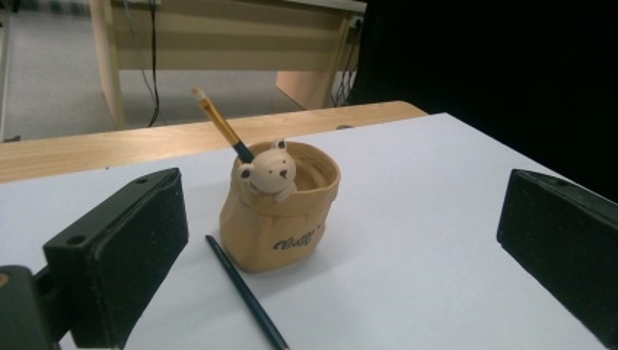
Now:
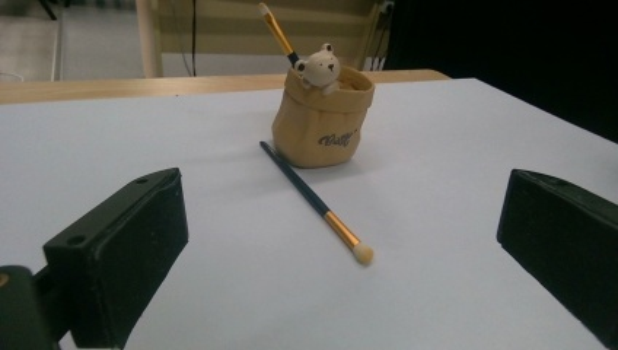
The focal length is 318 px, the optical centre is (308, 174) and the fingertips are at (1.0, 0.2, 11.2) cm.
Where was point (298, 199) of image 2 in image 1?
[249, 326]
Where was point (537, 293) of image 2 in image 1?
out of view
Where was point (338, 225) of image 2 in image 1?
out of view
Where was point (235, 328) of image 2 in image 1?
out of view
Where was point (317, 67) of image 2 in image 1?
[265, 174]
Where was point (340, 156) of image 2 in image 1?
[301, 255]
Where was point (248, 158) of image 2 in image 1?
[192, 263]
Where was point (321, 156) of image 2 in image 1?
[277, 260]
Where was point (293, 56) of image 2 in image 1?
[239, 145]
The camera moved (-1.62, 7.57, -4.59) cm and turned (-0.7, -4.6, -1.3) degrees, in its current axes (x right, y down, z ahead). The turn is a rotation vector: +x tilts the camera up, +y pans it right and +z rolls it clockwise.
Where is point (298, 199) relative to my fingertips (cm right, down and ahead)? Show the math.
Same point in image 1: (249, 326)
Lens distortion: small
Corrected for the turn = (249, 326) rotated by (0.7, 4.6, 1.3) degrees = (272, 318)
Shift in y = 318 − 199 = 119 px
Pixels from centre = 318 − 174 = 144 px
Depth = (focal length × move down − pixels from centre × move ahead) / shift = (318 × 7.57 − 144 × (-4.59)) / 119 = (2407.26 − (-660.96)) / 119 = 3068.22 / 119 = 25.8 cm
Right of the camera = (x − centre x) × depth / focal length = (298 − 308) × 25.8 / 318 = -0.8 cm
Down from the camera = (y − centre y) × depth / focal length = (199 − 174) × 25.8 / 318 = 2.0 cm
Offset = (right, down, depth) − fingertips = (-0.8, 2.0, 25.8) − (1.0, 0.2, 11.2) = (-1.8, 1.8, 14.6) cm
Between the fingers? no
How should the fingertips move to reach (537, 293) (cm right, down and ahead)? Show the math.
Same point in image 1: out of view, so can't triangulate
Depth by eye ≈ 22.2 cm
Right of the camera ≈ 16.2 cm
Down from the camera ≈ 8.4 cm
Offset = (right, down, depth) − fingertips = (16.2, 8.4, 22.2) − (1.0, 0.2, 11.2) = (15.2, 8.2, 11.0) cm
Between the fingers? no
